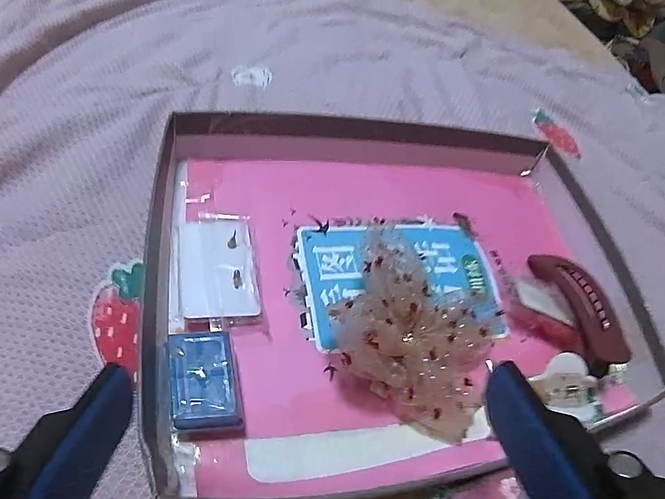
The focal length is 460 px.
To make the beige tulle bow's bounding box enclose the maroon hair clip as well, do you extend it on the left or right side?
right
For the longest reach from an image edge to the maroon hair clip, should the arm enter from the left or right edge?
left
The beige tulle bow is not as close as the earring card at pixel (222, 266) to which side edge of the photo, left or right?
left
